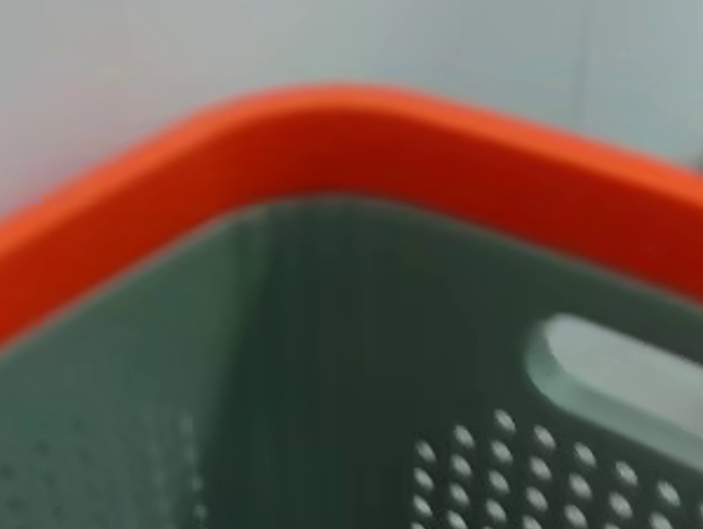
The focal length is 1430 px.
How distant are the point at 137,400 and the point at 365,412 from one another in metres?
0.064

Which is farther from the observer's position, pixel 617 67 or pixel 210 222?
pixel 617 67

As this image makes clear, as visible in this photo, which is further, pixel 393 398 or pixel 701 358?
pixel 393 398

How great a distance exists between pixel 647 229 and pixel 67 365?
0.126 metres

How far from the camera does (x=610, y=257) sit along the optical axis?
312mm

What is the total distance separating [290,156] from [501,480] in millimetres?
98

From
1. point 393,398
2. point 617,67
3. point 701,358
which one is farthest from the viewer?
point 617,67

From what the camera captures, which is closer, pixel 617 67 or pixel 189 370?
pixel 189 370

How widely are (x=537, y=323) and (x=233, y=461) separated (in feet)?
0.290

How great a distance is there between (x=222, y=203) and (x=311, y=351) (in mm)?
49

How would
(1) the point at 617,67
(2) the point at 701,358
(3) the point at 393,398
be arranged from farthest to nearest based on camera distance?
(1) the point at 617,67, (3) the point at 393,398, (2) the point at 701,358

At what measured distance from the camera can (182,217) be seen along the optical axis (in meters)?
0.324

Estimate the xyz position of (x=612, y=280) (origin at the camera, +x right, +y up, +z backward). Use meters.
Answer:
(0.055, -0.004, -0.314)

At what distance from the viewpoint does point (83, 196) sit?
0.307 meters

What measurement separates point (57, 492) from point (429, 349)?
0.313ft

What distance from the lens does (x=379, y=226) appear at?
0.339 meters

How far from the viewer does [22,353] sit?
301 millimetres

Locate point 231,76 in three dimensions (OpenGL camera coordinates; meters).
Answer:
(-0.029, 0.046, -0.352)

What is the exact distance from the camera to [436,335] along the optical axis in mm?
347

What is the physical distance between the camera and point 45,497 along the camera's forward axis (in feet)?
1.058

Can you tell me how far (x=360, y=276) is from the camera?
34.6cm

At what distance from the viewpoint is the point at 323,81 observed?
38.3cm

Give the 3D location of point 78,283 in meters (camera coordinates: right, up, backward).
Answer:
(-0.059, -0.004, -0.309)
